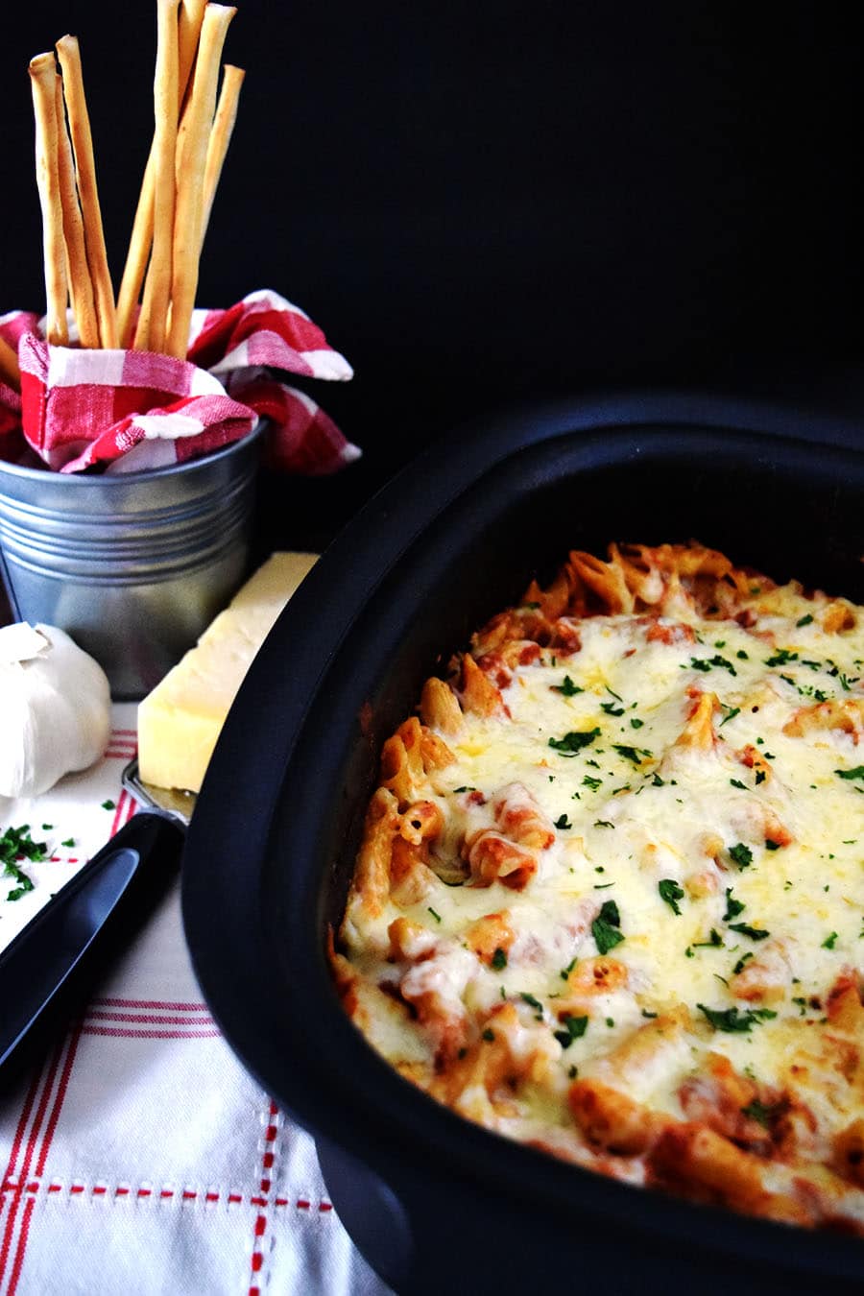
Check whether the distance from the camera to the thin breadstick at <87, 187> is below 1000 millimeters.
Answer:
Yes.
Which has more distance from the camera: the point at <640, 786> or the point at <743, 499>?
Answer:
The point at <743, 499>.
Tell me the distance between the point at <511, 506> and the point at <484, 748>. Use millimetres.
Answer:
100 millimeters.
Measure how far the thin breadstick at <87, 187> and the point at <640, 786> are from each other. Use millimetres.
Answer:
298 millimeters.
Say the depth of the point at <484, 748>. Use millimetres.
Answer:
660 millimeters.
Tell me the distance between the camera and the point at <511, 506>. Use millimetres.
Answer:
711 millimeters.
